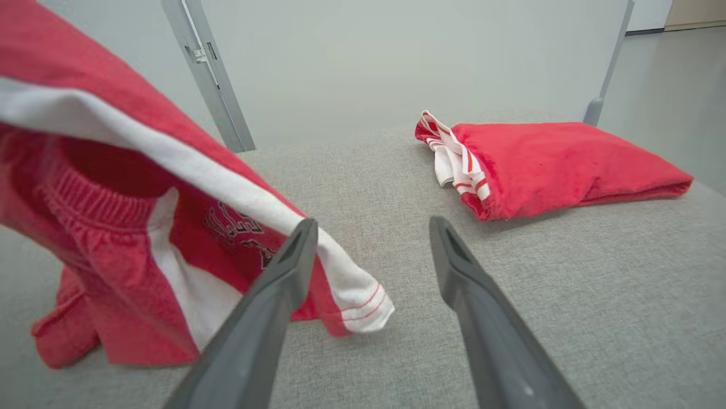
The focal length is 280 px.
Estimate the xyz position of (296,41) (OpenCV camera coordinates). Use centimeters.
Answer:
(-14.1, -35.7, 60.6)

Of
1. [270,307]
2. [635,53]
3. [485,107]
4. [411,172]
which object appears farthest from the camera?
[635,53]

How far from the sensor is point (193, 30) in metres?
0.574

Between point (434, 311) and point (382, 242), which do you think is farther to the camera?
point (382, 242)

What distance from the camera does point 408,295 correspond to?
0.618ft

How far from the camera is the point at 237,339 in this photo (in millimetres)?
61

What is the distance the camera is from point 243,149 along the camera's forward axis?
0.741m

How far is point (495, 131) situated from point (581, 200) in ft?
0.397

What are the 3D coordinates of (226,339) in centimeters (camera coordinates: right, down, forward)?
(-2.9, 2.9, 6.0)

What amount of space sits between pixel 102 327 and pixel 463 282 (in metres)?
0.203

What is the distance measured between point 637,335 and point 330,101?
672 mm

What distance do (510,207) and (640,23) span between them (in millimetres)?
3983

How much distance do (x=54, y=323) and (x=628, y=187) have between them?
1.416 feet

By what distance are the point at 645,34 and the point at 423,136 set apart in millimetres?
4063

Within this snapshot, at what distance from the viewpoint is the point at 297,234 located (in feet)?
0.316

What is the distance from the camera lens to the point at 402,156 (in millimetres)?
336

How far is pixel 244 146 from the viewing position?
73.6 centimetres

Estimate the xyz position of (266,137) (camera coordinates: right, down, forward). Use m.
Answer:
(-0.248, -0.176, 0.728)

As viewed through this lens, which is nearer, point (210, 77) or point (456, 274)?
point (456, 274)

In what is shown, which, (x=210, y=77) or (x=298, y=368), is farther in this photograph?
(x=210, y=77)

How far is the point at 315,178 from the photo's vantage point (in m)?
0.317

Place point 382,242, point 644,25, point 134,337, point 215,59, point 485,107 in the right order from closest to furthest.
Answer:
1. point 134,337
2. point 382,242
3. point 215,59
4. point 485,107
5. point 644,25

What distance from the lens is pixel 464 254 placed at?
0.280 ft
